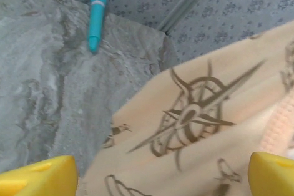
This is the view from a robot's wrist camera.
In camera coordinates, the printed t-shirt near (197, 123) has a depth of 17 cm.
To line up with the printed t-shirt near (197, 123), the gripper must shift right.
